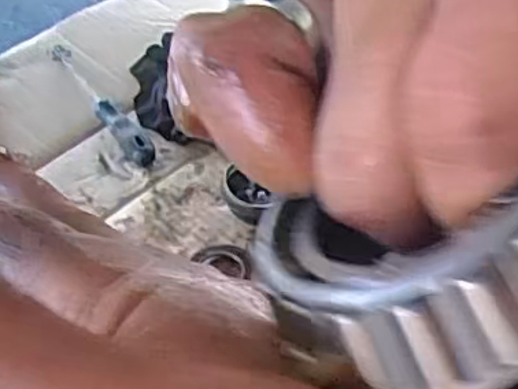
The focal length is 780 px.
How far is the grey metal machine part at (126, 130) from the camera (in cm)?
77.5
